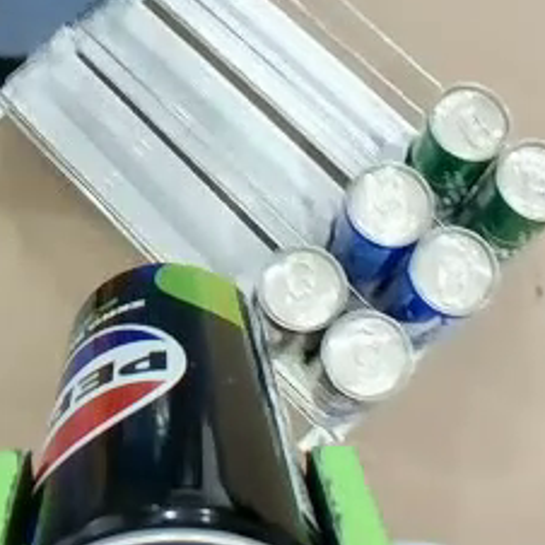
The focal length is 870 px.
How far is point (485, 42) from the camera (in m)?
0.676
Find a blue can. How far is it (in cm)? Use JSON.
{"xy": [389, 203], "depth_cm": 49.2}
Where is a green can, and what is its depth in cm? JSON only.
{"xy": [522, 196], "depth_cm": 48.9}
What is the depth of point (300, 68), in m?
0.673
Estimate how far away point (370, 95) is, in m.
0.663
